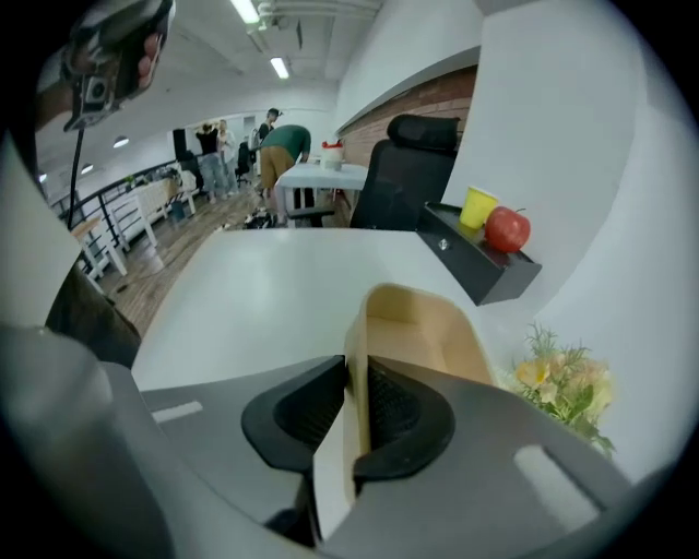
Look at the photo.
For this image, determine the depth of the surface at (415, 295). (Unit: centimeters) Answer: 13.8cm
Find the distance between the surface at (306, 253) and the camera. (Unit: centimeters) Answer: 28.4cm
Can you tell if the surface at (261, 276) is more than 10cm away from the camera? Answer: Yes
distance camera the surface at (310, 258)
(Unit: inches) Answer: 10.9in
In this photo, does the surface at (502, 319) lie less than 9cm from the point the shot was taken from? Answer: No
